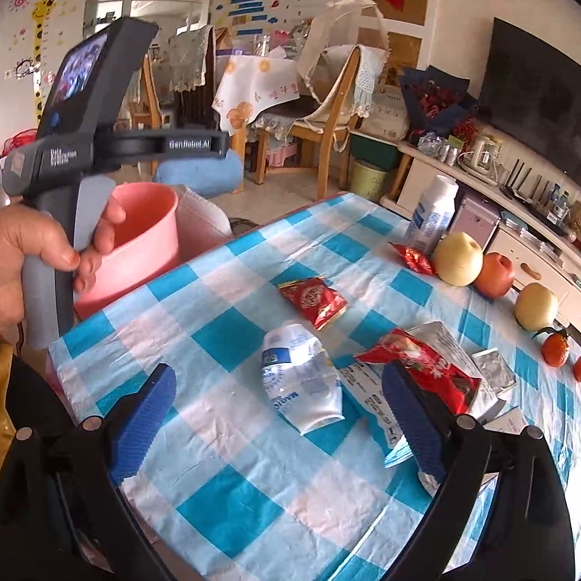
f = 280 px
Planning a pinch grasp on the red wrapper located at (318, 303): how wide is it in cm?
3.8

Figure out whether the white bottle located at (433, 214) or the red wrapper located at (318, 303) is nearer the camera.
red wrapper

